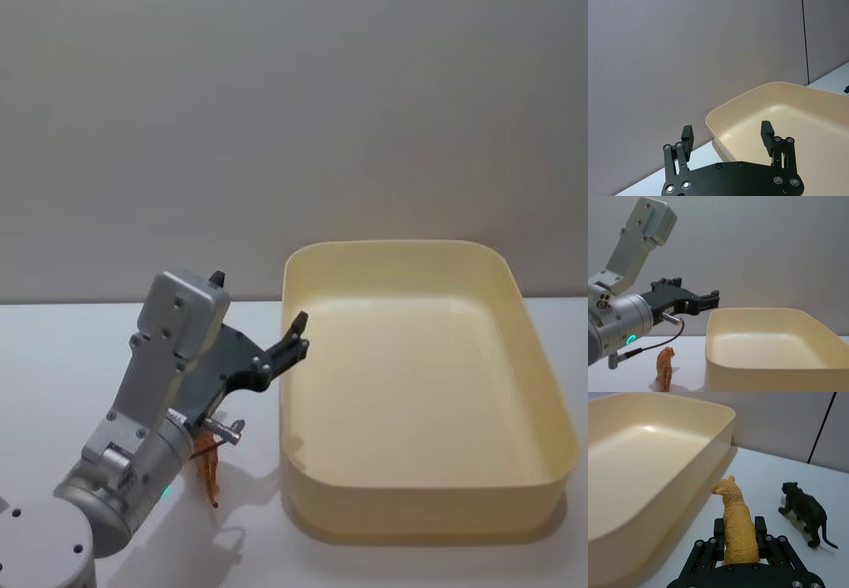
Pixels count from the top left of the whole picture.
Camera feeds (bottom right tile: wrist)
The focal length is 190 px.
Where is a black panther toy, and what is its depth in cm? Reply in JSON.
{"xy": [805, 510], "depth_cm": 22.1}
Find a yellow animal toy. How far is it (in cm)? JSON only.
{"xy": [734, 508], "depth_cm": 17.1}
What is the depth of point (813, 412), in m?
0.328
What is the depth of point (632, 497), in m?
0.285
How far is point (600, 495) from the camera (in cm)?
28.4
